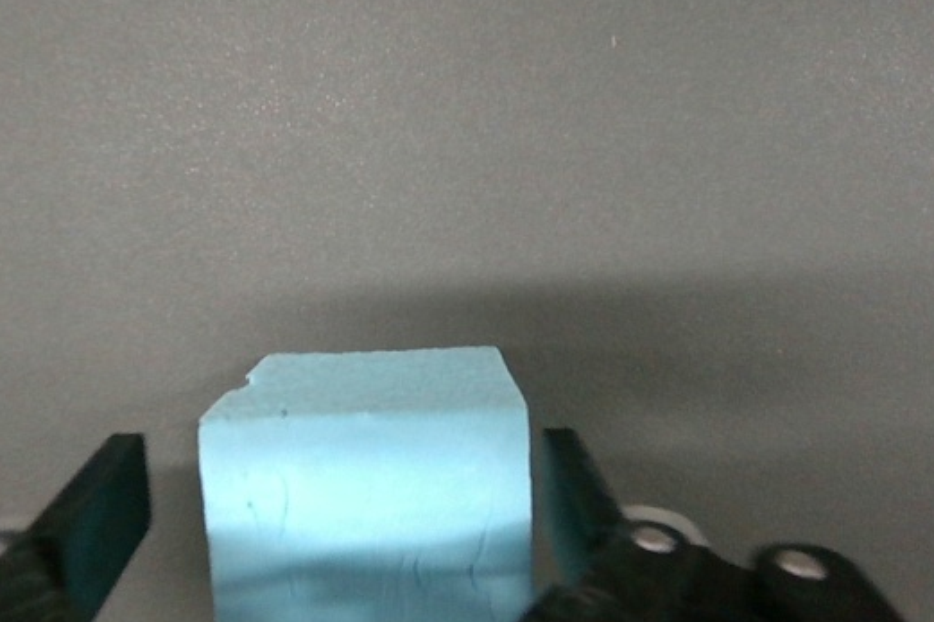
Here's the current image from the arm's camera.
### Do you know how far the fingertips are from the blue block at (364,486), in millimeters? A rough figure will do.
52

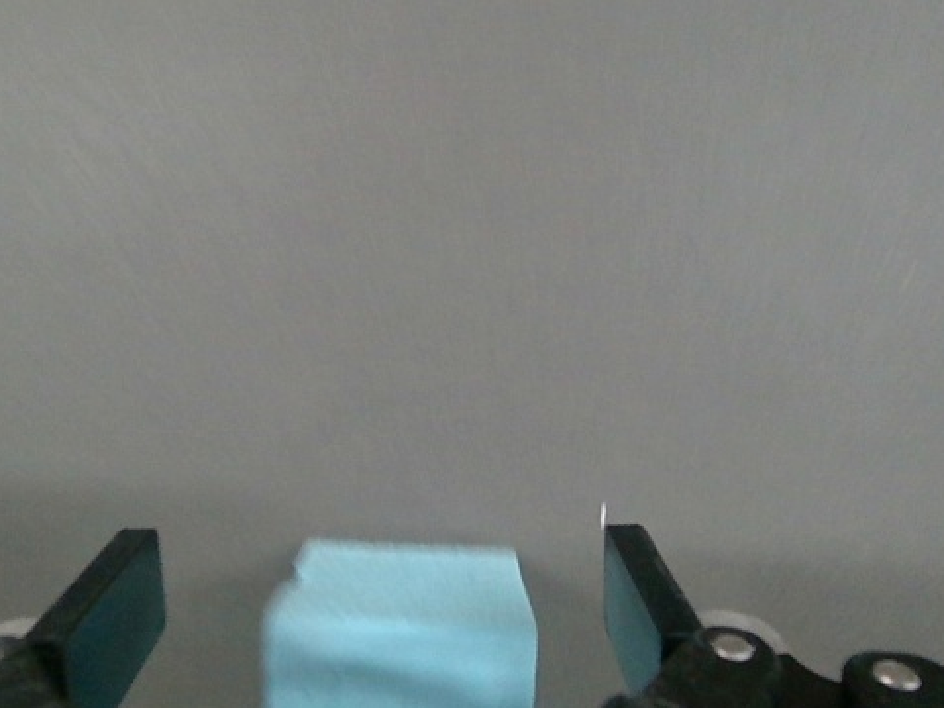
### Do you know how far the fingertips are from the blue block, in millimeters? A rough figure will do.
33

